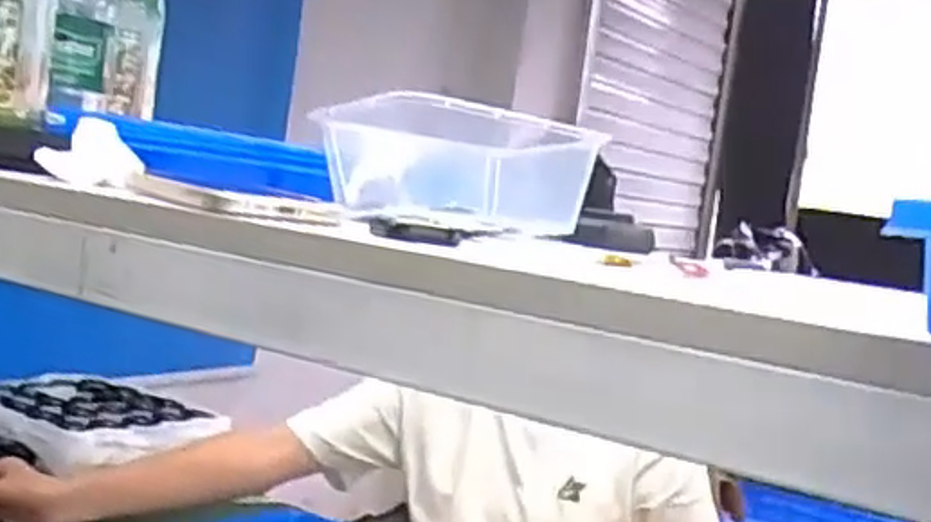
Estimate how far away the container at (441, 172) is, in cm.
66.3
